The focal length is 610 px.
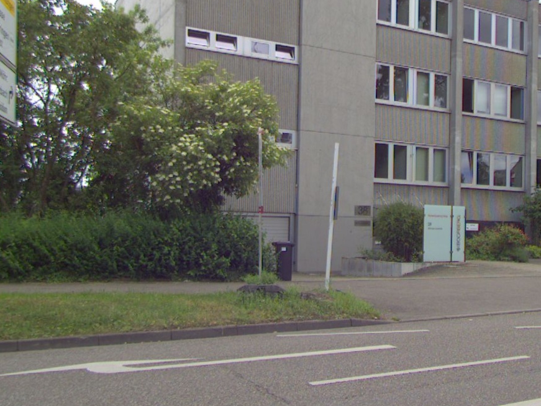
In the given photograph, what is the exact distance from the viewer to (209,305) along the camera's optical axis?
9.62 meters

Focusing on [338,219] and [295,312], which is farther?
[338,219]

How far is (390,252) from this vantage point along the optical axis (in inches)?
826

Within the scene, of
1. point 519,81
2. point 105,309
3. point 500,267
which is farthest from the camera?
point 519,81

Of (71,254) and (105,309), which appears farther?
(71,254)

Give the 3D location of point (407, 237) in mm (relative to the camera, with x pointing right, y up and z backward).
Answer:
(4687, -1118, -20695)

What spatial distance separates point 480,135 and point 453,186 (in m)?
3.11

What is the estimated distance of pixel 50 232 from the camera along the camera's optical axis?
1343cm

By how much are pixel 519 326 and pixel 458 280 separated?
516 centimetres

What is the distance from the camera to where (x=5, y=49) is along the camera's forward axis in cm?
1012

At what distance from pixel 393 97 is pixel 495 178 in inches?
273

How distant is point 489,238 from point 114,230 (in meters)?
14.8

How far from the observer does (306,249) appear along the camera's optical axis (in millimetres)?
24089

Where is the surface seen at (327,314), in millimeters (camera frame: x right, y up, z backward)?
(933, -1749, -9911)

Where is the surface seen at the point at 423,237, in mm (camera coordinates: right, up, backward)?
(4974, -1075, -19674)

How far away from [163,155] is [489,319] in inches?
320

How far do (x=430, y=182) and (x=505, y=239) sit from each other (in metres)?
5.66

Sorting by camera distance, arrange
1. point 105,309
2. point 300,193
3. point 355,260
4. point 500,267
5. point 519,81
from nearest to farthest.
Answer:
point 105,309 → point 500,267 → point 355,260 → point 300,193 → point 519,81

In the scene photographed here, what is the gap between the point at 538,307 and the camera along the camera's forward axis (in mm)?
11267

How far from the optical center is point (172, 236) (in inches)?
554

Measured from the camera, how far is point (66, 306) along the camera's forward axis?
8.86 metres

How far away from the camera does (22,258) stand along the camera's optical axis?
13285 mm

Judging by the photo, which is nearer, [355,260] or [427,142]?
[355,260]
